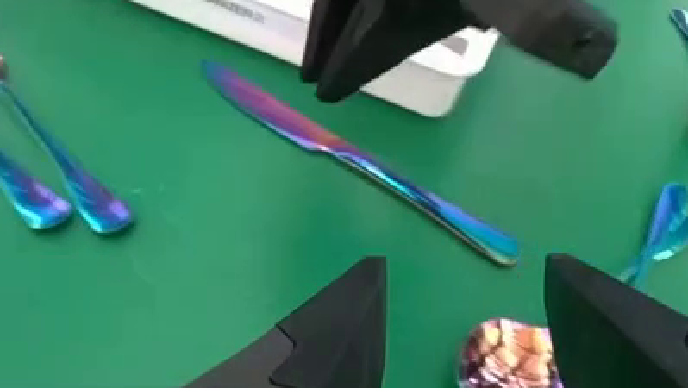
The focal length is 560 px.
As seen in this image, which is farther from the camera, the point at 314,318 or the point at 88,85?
the point at 88,85

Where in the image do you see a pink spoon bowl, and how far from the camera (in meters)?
(509,364), 0.242 meters

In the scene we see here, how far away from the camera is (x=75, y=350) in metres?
0.258

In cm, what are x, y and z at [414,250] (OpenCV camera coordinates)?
(4.0, 3.1, 30.5)

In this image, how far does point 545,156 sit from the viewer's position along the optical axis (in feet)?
1.192

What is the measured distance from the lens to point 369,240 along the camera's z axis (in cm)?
30.7

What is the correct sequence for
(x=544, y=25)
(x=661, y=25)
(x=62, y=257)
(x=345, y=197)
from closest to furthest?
(x=544, y=25)
(x=62, y=257)
(x=345, y=197)
(x=661, y=25)

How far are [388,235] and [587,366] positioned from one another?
0.754 ft

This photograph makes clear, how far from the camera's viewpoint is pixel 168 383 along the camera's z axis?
0.826 feet

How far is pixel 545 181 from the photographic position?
348mm

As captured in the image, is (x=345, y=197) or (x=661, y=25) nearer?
(x=345, y=197)

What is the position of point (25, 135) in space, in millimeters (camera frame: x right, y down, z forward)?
(-173, -32, 329)

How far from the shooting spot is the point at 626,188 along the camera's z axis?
350 mm

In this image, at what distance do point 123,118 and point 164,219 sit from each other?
0.080 meters

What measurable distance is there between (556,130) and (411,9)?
20.7 cm

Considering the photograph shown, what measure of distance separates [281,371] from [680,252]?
33.3 centimetres

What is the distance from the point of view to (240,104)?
36.2cm

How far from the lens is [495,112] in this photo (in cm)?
38.5

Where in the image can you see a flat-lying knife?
[362, 156]
